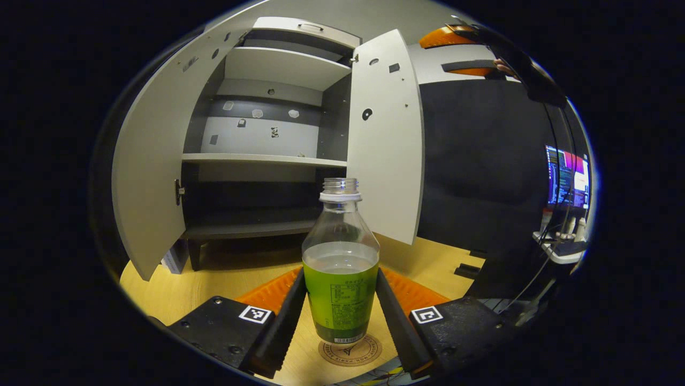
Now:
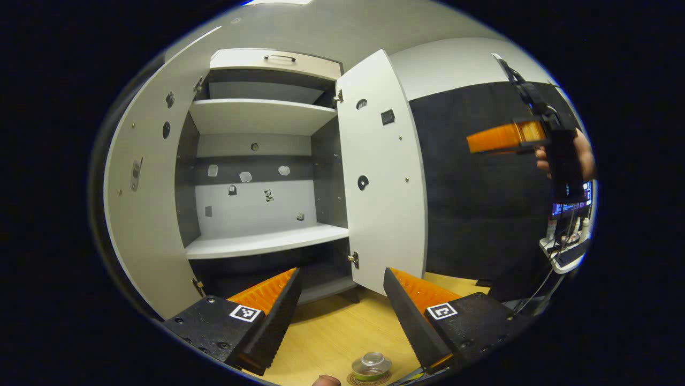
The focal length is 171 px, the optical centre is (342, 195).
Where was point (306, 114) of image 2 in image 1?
[324, 69]
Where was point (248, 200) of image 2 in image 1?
[254, 134]
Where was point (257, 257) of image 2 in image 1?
[250, 191]
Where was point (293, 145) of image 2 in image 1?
[306, 96]
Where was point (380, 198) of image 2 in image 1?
[381, 128]
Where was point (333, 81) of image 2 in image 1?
[352, 48]
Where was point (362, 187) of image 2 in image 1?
[365, 118]
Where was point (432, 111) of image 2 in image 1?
[440, 97]
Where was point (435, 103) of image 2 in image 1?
[443, 90]
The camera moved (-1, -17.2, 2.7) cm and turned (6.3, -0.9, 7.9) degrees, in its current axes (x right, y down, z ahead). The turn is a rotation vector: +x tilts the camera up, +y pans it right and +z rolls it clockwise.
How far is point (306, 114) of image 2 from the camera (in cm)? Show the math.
Same point in image 1: (324, 69)
Lens distortion: too large to triangulate
Depth ≈ 50.4 cm
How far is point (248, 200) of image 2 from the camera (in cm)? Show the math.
Same point in image 1: (254, 134)
Lens distortion: too large to triangulate
Depth ≈ 56.5 cm
